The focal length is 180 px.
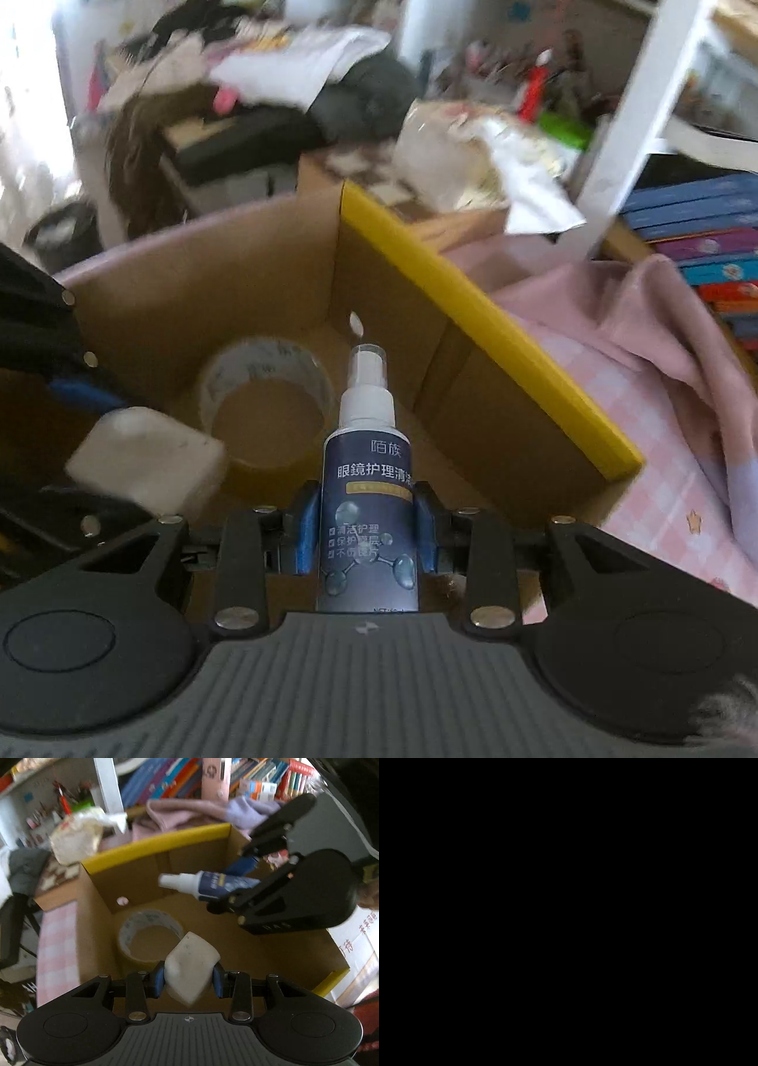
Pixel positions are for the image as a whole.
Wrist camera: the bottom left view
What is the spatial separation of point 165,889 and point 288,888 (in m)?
0.217

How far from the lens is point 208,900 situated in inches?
6.91

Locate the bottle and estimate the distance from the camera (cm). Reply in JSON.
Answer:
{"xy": [208, 883], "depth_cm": 16.9}

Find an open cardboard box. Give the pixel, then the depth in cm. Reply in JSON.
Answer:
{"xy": [156, 846], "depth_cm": 20.8}

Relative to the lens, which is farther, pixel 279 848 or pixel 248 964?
pixel 248 964

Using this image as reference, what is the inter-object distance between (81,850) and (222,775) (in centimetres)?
40.9

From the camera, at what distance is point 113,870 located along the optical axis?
0.692 feet

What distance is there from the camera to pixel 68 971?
0.737 feet

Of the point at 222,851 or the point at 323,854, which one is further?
the point at 222,851

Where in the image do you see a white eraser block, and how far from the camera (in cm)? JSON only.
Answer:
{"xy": [192, 964], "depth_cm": 13.2}

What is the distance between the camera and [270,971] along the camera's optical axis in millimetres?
226

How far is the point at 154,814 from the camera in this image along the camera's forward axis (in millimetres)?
347

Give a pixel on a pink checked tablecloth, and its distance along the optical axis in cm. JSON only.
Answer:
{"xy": [57, 948], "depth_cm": 24.6}

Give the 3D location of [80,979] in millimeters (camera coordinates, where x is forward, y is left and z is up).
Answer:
(109, 82, -43)

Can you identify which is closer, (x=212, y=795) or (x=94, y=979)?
(x=94, y=979)

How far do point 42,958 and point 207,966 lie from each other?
303 mm

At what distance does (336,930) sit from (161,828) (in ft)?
1.389

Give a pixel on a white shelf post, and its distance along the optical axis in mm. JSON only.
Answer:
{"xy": [109, 789], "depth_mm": 307}

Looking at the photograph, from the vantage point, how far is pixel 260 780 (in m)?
0.448

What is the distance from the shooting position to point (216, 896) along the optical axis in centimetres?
16.8

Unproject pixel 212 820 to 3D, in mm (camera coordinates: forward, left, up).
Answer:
(408, -58, 268)

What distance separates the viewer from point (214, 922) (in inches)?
10.66

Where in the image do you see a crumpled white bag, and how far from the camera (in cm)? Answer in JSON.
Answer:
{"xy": [78, 834], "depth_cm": 24.0}
